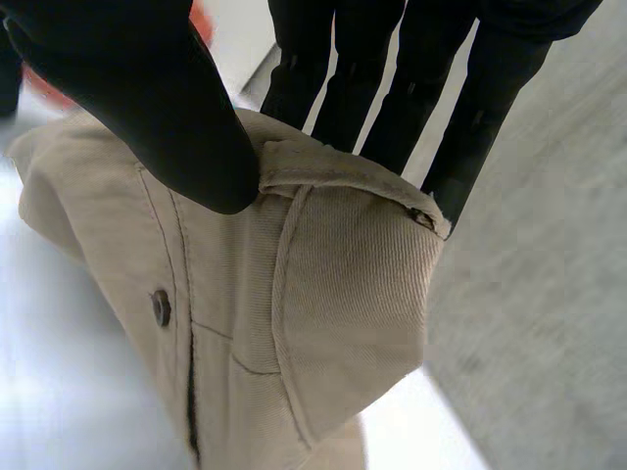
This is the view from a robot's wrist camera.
> Checking: how far is the spot at column 473, row 431 from my camera right now? Measure in millimeters. Roughly is fine. Tell me briefly.
Roughly 580 mm.
> Checking: how far is the spot at column 592, row 79 from my camera right now? Measure in millimeters. Roughly is fine. Tell me briefly.
Roughly 515 mm.
> Checking: how far is the spot at column 577, row 142 from my camera right now? Measure in millimeters. Roughly is fine. Tell me briefly.
Roughly 522 mm.
> Checking: how far is the spot at column 537, row 103 from my camera right now? Measure in millimeters. Roughly is fine. Tell me briefly.
Roughly 556 mm.
> Checking: how far is the spot at column 469, row 227 from my camera right now? Measure in millimeters. Roughly is fine. Tell me briefly.
Roughly 605 mm.
> Checking: how far is the spot at column 38, row 430 from my camera right now? Measure in millimeters. Roughly is fine. Tell me briefly.
Roughly 237 mm.
